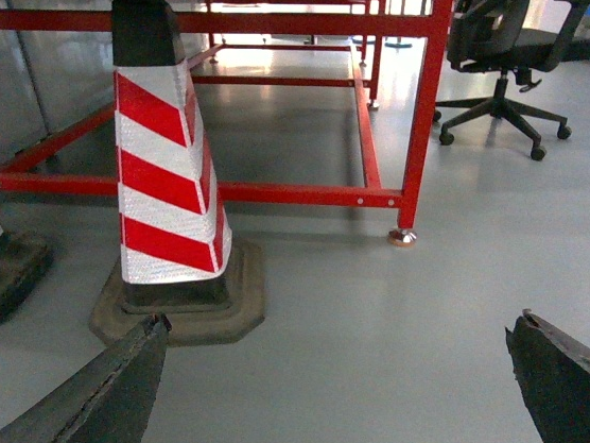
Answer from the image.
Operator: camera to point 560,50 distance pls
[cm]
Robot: Maybe 157.0 cm.
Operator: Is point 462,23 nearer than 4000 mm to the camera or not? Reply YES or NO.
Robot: YES
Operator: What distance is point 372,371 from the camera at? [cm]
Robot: Looks like 80.7 cm.
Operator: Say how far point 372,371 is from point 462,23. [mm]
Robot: Somewhere around 1492 mm.
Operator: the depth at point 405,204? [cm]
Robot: That's 112.1 cm.
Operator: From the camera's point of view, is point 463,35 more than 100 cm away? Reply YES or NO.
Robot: YES
